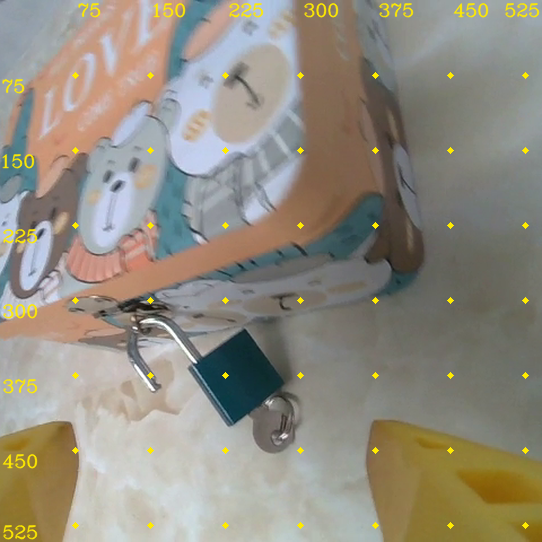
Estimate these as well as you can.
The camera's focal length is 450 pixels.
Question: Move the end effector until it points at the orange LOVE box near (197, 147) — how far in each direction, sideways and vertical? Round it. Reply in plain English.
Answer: Move 1 cm left and 5 cm up.

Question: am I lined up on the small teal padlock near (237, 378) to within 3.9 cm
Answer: Yes

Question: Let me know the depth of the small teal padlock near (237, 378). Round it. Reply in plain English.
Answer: Roughly 15 cm from the viewpoint.

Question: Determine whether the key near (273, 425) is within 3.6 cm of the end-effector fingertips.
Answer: No

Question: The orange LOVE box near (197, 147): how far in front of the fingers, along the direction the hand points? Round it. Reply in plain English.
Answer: It's 4 cm.

